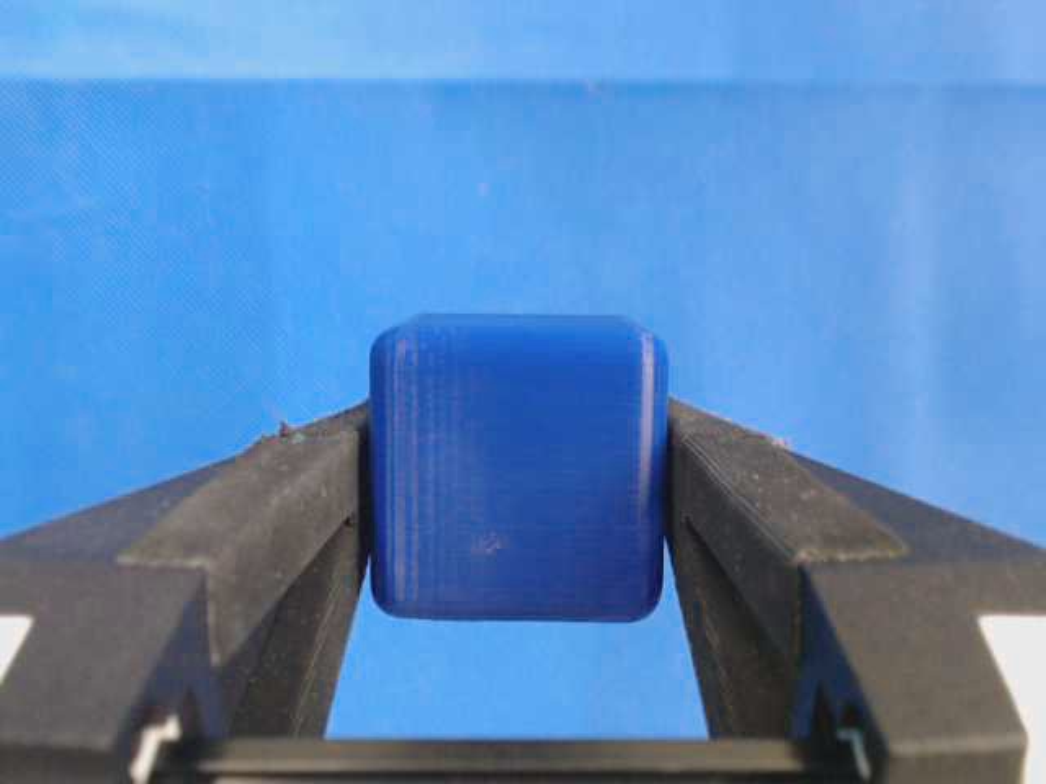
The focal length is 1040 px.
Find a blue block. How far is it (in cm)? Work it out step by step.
Location: (520, 425)
Opposite edges: (371, 467), (664, 467)
Size in pixels = 664 - 371 = 293 px
True size ≈ 3.8 cm
Distance from the camera = focal length · true size / size in pixels = 1040 · 3.8 / 293 = 13.5 cm
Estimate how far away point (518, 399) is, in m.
0.13
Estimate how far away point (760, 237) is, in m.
0.28
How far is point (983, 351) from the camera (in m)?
0.28
